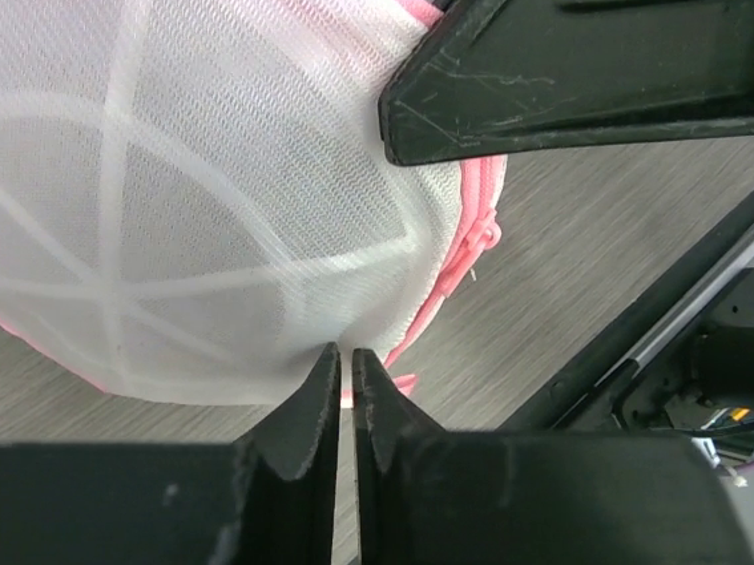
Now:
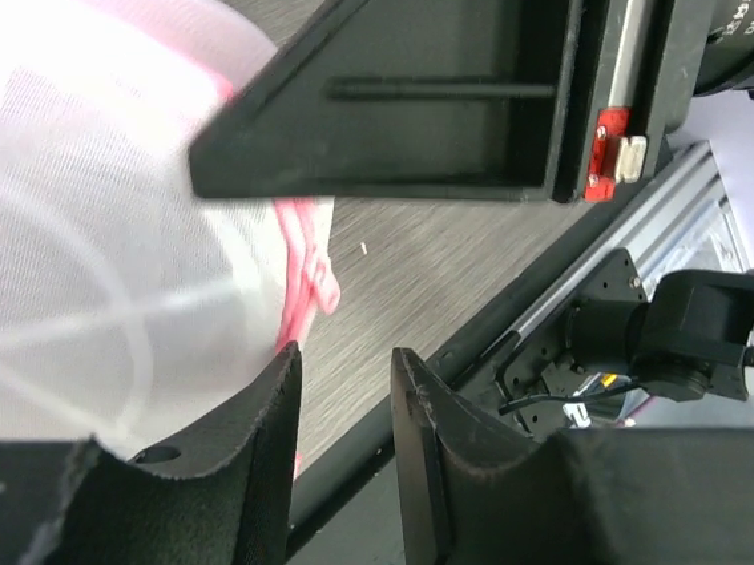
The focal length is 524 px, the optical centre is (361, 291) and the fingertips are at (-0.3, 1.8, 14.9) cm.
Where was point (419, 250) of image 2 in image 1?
[530, 275]
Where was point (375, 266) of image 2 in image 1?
[485, 293]
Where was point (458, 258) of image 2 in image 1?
[570, 283]
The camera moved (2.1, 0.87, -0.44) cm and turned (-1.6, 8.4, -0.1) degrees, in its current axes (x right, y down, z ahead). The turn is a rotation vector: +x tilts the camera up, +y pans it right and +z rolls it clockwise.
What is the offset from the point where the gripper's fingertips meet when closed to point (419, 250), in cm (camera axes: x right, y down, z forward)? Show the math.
Same point in image 1: (530, 275)
Lens distortion: small
Without the rotation = (530, 275) rotated by (1.6, -8.4, 0.1) degrees = (449, 261)
Shift in x = 449 - 419 = 30 px
Pixels from centre = 449 - 361 = 88 px
Depth = (focal length × move right - pixels from centre × move ahead) / shift = (524 × 2.1 - 88 × (-0.44)) / 30 = (1100.4 - (-38.72)) / 30 = 1139.12 / 30 = 38.0 cm
Right of the camera = (x - centre x) × depth / focal length = (419 - 361) × 38.0 / 524 = 4.2 cm
Down from the camera = (y - centre y) × depth / focal length = (250 - 291) × 38.0 / 524 = -3.0 cm
Offset = (right, down, depth) - fingertips = (4.2, -3.0, 38.0) - (-0.3, 1.8, 14.9) = (4.5, -4.8, 23.1) cm
Between the fingers? no
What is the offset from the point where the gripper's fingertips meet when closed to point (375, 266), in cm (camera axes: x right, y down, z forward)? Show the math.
Same point in image 1: (485, 293)
Lens distortion: small
Without the rotation = (485, 293) rotated by (1.6, -8.4, 0.1) degrees = (406, 279)
Shift in x = 406 - 375 = 31 px
Pixels from centre = 406 - 361 = 45 px
Depth = (focal length × move right - pixels from centre × move ahead) / shift = (524 × 2.1 - 45 × (-0.44)) / 31 = (1100.4 - (-19.8)) / 31 = 1120.2 / 31 = 36.1 cm
Right of the camera = (x - centre x) × depth / focal length = (375 - 361) × 36.1 / 524 = 1.0 cm
Down from the camera = (y - centre y) × depth / focal length = (266 - 291) × 36.1 / 524 = -1.7 cm
Offset = (right, down, depth) - fingertips = (1.0, -1.7, 36.1) - (-0.3, 1.8, 14.9) = (1.3, -3.5, 21.2) cm
Between the fingers? no
